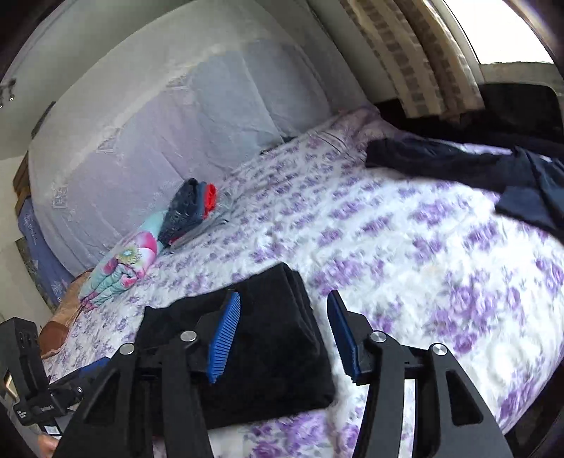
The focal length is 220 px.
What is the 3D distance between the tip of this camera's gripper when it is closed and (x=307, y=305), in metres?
0.08

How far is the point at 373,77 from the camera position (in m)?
0.67

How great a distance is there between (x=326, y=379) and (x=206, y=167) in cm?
90.0

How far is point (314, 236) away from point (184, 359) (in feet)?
0.96

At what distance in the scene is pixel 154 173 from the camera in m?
0.82

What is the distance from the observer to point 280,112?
30.22 inches

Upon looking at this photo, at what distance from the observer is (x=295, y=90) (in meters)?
0.74

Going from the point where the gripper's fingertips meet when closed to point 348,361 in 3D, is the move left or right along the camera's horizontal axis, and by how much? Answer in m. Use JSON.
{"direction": "right", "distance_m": 0.024}

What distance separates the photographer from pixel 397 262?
200 mm

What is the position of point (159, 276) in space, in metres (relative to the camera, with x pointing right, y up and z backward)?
(-0.338, -0.099, -0.515)

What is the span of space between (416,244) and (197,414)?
24.0cm

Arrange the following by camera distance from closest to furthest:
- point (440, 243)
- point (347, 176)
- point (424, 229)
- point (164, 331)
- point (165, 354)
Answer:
point (165, 354) → point (440, 243) → point (424, 229) → point (164, 331) → point (347, 176)

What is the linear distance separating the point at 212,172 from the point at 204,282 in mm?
628

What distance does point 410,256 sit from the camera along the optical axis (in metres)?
0.20

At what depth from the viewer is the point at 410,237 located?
0.723 ft

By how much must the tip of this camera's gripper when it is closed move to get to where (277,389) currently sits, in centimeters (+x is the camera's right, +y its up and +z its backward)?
(-0.6, -7.3, -0.2)

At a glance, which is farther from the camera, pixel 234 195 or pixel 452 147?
pixel 234 195

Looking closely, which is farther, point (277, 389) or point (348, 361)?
point (277, 389)

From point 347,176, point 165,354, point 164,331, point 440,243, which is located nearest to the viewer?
point 165,354

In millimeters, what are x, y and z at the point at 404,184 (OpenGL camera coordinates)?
(223, 102, -343)

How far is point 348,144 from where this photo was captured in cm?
69.5

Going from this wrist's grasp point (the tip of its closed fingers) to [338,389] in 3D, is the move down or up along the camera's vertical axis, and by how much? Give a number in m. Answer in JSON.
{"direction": "down", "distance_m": 0.067}

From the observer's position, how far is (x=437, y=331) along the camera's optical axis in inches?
4.56

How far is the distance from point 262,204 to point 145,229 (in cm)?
45.6

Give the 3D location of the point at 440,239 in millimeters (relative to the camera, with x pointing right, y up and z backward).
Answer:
(169, 1, -189)

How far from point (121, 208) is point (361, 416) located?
3.764 ft
